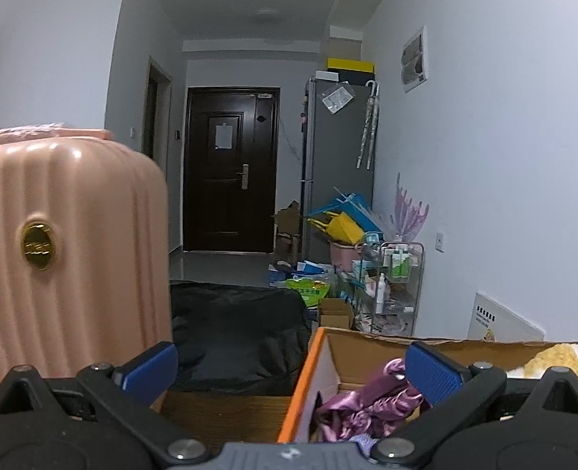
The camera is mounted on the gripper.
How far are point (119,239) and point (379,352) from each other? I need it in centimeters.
About 27.2 cm.
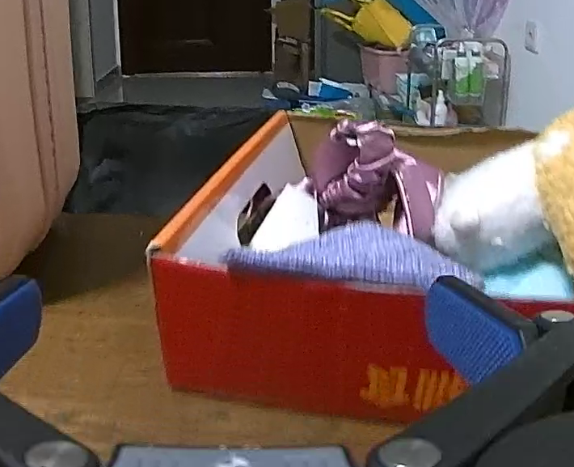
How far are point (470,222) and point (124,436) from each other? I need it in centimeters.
About 18.4 cm.
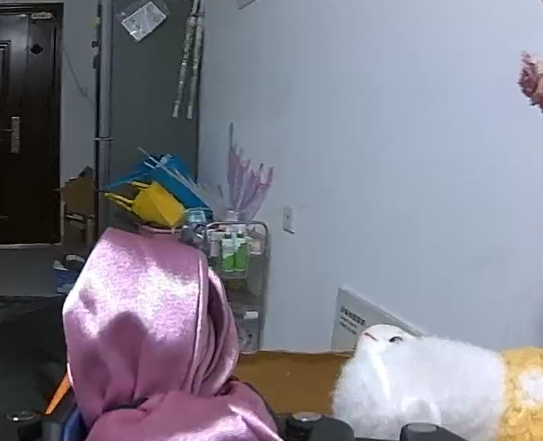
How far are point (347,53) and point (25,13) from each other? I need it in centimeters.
About 362.5 cm.
